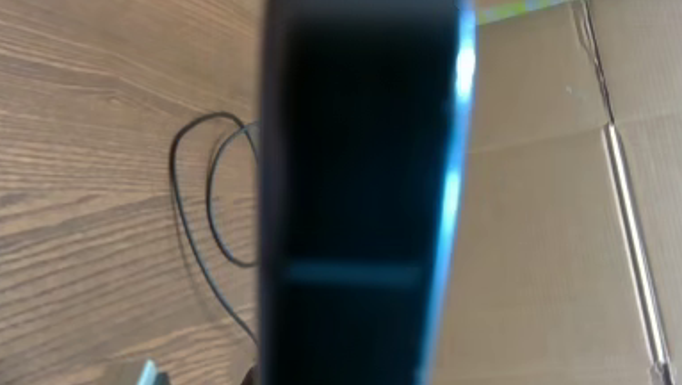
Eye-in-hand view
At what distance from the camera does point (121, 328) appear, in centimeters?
~42.7 cm
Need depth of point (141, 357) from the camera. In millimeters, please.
~441 mm
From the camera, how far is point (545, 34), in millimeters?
~973 mm
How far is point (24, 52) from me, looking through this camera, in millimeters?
~387 mm
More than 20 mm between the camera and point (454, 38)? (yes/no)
Yes
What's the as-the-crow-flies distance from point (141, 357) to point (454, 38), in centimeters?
~45.3 cm
